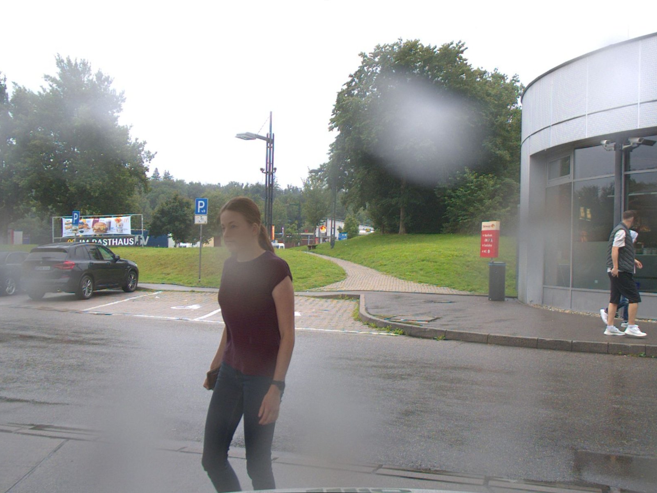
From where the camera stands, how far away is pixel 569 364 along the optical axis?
890 centimetres

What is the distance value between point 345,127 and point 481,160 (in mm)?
9283

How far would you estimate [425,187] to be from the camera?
4715 cm

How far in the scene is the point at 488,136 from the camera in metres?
45.2

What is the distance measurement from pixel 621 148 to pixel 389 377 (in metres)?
8.84

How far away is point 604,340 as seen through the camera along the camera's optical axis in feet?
33.5

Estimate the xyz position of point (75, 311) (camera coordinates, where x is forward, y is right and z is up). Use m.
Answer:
(16.65, -6.37, -1.56)

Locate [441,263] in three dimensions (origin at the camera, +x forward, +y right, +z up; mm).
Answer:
(28508, 4854, -676)

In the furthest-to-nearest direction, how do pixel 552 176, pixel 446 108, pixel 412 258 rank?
1. pixel 446 108
2. pixel 412 258
3. pixel 552 176

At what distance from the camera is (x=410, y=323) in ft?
39.9

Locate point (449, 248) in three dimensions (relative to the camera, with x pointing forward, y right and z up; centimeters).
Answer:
(3190, 584, -9)

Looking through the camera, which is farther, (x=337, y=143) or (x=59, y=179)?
(x=59, y=179)

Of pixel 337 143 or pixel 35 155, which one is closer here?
pixel 337 143

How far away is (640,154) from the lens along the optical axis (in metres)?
16.2

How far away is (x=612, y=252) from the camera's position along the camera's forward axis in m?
10.6

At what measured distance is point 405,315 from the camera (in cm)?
1395

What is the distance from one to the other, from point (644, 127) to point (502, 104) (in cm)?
3148

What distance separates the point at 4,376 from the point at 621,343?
27.6 ft

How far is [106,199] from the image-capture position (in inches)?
2356

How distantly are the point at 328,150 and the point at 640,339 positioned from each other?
35.4 metres

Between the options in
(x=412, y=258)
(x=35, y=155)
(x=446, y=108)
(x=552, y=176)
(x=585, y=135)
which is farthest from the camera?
(x=35, y=155)

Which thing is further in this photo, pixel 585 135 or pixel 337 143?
pixel 337 143

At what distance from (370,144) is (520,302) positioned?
85.4ft
